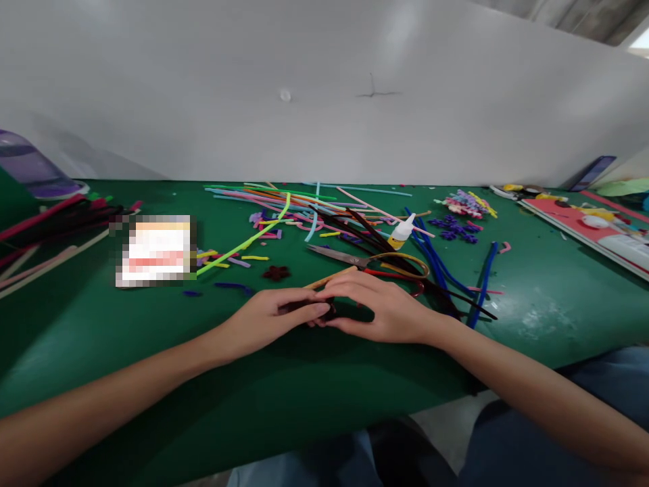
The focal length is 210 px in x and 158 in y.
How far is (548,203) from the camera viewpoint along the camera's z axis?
0.563 metres

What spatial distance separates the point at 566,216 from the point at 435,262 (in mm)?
530

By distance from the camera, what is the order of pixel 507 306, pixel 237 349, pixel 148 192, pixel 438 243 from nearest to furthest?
1. pixel 237 349
2. pixel 507 306
3. pixel 438 243
4. pixel 148 192

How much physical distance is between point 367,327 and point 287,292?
94 millimetres

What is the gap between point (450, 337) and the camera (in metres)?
0.193

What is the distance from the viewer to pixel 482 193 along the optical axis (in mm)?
617

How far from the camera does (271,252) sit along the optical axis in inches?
13.79

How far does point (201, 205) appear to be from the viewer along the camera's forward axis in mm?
441

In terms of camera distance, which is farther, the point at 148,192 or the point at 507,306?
the point at 148,192

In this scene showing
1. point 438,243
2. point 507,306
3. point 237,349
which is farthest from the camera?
point 438,243

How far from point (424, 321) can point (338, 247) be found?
205mm

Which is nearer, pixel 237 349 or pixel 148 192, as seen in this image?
pixel 237 349

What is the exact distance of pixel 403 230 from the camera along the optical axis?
333 millimetres

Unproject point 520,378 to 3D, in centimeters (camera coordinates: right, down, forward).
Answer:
(18.9, 17.2, 18.0)

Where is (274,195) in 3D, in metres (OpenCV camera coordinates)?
(-0.106, -0.138, 0.470)

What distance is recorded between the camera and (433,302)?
29.1 centimetres

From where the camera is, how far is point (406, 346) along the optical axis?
9.45 inches

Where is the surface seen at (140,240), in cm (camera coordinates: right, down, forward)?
(-26.4, -0.6, 33.8)

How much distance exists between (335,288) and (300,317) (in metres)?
0.050

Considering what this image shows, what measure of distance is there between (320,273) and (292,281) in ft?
0.141

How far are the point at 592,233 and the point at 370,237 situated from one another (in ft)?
2.025

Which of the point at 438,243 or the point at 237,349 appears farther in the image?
the point at 438,243

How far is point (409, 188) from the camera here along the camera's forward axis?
59.6 centimetres
